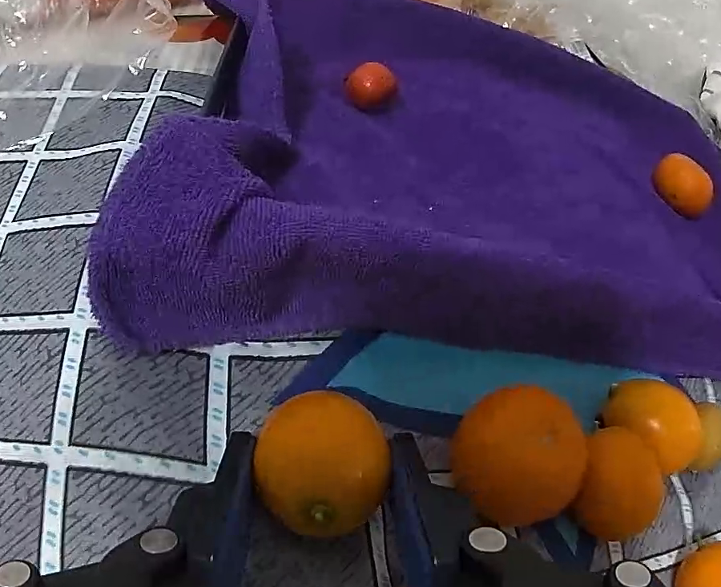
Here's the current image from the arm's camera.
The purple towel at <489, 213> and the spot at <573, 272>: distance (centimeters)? Approx. 6.1 cm.
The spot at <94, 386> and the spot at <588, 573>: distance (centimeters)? Approx. 12.3 cm.
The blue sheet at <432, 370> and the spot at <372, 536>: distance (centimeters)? Approx. 5.6 cm.
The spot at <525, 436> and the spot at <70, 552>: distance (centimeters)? Approx. 11.7 cm.
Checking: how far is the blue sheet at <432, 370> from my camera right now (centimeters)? Approx. 15.2 cm.
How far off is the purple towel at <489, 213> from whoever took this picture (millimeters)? Approx. 198 mm.
